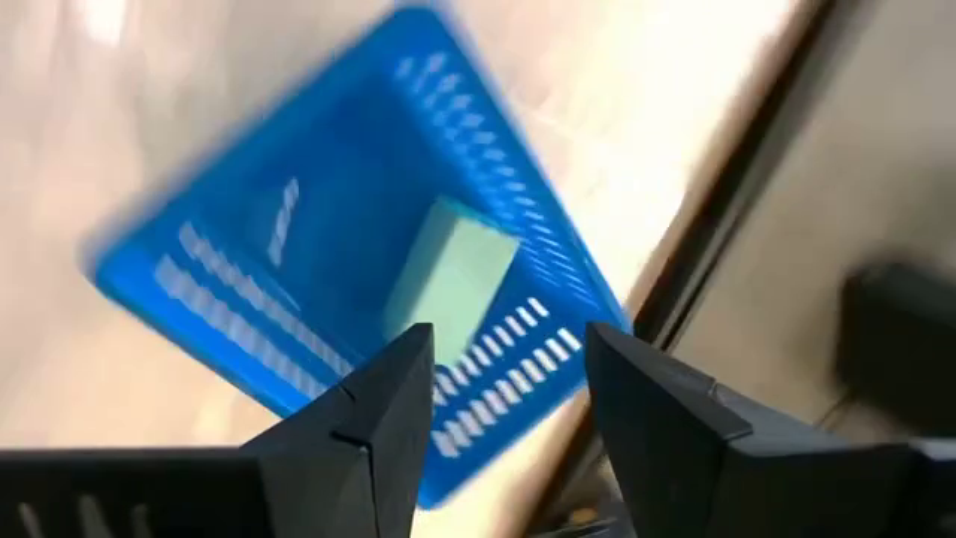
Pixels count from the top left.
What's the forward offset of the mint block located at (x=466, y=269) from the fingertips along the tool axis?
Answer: 8.9 cm
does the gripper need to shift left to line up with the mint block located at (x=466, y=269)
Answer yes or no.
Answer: Yes
